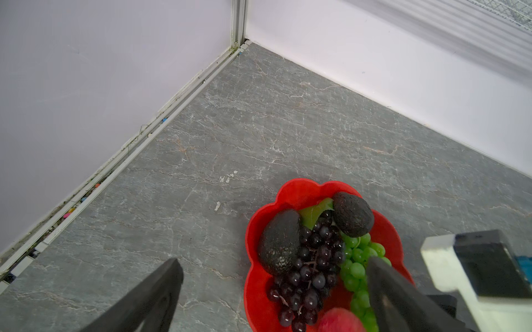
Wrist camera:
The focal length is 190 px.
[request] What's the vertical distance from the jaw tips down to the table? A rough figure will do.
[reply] The tips are 8 inches up.
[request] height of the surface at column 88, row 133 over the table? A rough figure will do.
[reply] It's 1 inch up.
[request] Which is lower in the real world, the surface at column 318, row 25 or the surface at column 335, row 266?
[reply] It's the surface at column 335, row 266.
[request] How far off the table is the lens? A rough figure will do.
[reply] The camera is at 13 inches.
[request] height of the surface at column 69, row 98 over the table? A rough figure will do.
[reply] Its height is 3 inches.
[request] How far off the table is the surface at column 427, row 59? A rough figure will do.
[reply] Its height is 5 inches.
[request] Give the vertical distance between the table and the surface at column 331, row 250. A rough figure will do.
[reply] Its height is 2 inches.
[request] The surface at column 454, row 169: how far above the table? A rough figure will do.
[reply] Its height is 0 inches.
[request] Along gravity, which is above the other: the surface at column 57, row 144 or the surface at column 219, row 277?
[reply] It's the surface at column 57, row 144.
